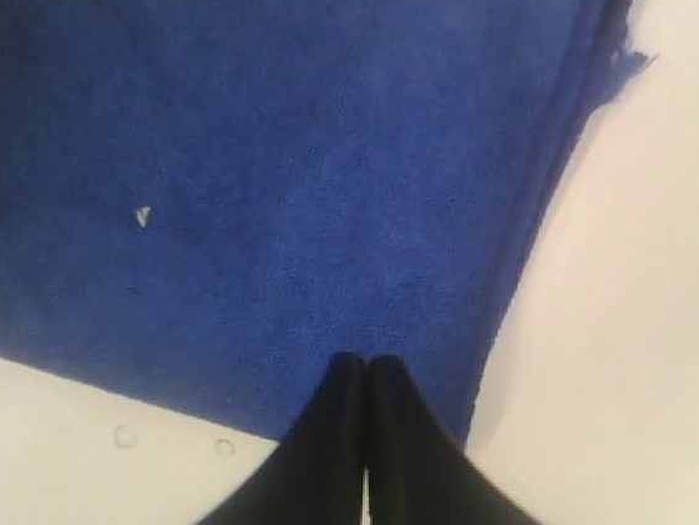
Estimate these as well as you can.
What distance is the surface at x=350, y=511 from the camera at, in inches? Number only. 2.8
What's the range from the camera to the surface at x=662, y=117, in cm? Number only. 16.6
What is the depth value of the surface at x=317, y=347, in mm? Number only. 170
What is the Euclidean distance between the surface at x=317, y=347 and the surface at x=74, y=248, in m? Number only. 0.070
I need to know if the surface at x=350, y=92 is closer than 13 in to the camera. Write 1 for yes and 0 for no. 1
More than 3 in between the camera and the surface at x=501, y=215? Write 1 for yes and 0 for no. 1
